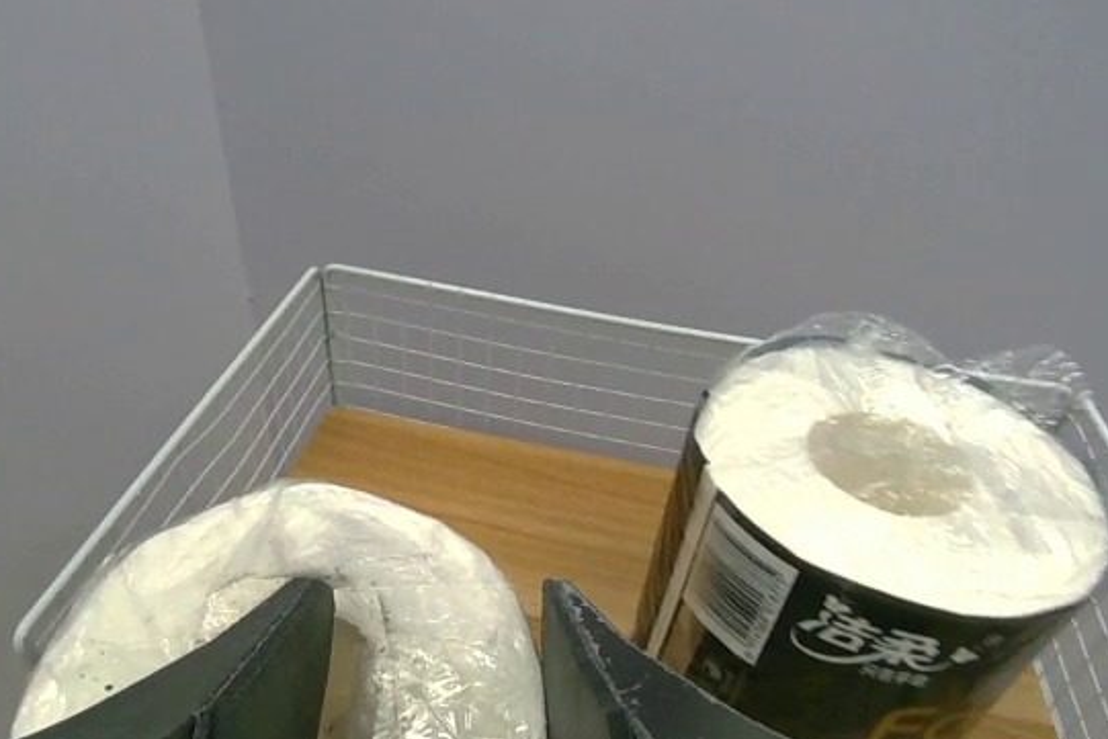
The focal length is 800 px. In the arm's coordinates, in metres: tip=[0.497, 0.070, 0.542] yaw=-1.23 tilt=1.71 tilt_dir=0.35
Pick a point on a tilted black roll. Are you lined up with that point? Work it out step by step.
Tilted black roll: at (406, 584)
Spot straight below the gripper: (433, 596)
Error right in the image ≈ -0.005 m
Error up in the image ≈ -0.001 m
Image right, in the arm's axes = (cos(yaw), sin(yaw)) = (cos(-1.23), sin(-1.23)) = (0.334, -0.942)
Image up, in the arm's axes = (-sin(yaw), cos(yaw)) = (0.942, 0.334)
Move = error right × image right + error up × image up = -0.005 × (0.334, -0.942) + (-0.001) × (0.942, 0.334) = (-0.003, 0.004) m
Goal = tip + move = (0.497, 0.070) + (-0.003, 0.004) = (0.494, 0.074) m
Distance to move = √((-0.003)² + 0.004²) = 0.005 m
Lined up (within 0.02 m)? 0.005 < 0.02, so yes
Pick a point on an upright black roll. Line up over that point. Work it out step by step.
Upright black roll: at (896, 561)
Spot straight below the gripper: (433, 596)
Error right in the image ≈ 0.098 m
Error up in the image ≈ 0.018 m
Image right, in the arm's axes = (cos(yaw), sin(yaw)) = (cos(-1.23), sin(-1.23)) = (0.334, -0.942)
Image up, in the arm's axes = (-sin(yaw), cos(yaw)) = (0.942, 0.334)
Move = error right × image right + error up × image up = 0.098 × (0.334, -0.942) + 0.018 × (0.942, 0.334) = (0.050, -0.086) m
Goal = tip + move = (0.497, 0.070) + (0.050, -0.086) = (0.547, -0.016) m
Distance to move = √(0.050² + (-0.086)²) = 0.099 m
Already lined up (within 0.02 m)? 0.099 ≥ 0.02, so no
